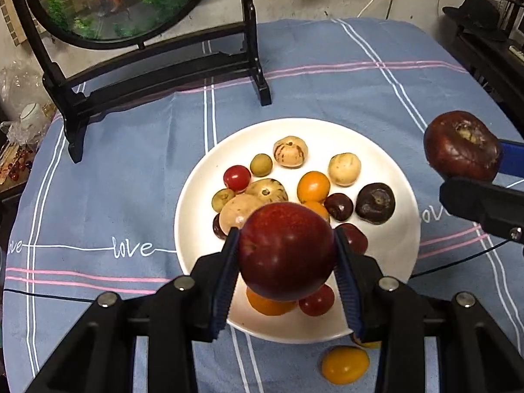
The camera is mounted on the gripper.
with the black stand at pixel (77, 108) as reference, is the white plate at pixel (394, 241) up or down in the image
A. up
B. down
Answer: B
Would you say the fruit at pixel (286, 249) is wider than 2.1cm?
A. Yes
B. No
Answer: A
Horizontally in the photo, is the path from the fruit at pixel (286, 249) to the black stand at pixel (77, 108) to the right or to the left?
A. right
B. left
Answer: B
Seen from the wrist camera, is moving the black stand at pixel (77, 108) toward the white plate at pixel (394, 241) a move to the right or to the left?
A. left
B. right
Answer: B
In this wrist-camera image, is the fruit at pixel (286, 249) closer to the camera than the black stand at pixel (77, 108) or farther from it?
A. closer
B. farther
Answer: A
